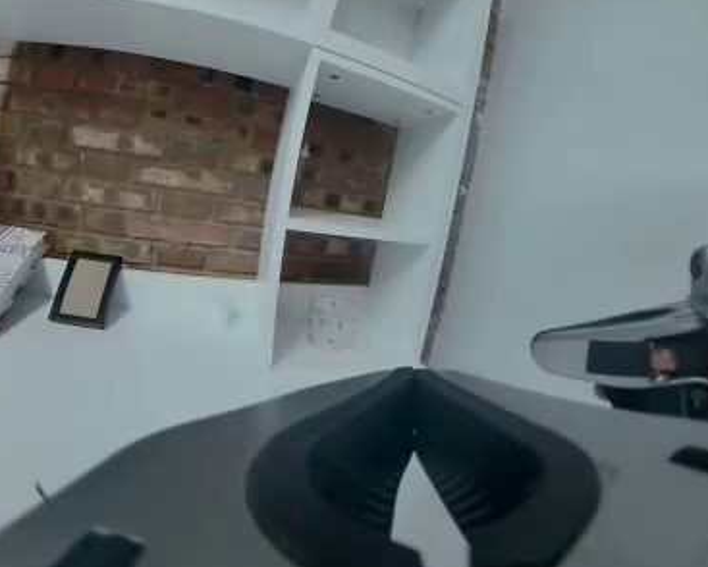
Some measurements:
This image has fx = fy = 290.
Point x=431, y=27 appears at a camera distance of 0.503 meters.
The estimated distance from point x=535, y=176 to point x=382, y=323 is 0.564 meters.
The distance between the lens and point x=579, y=27 is 0.442 meters.
Straight-line distance, point x=579, y=27 to point x=431, y=27: 0.443 meters.
The direct distance between point x=238, y=253 and point x=633, y=26 works out to 1.141 meters.
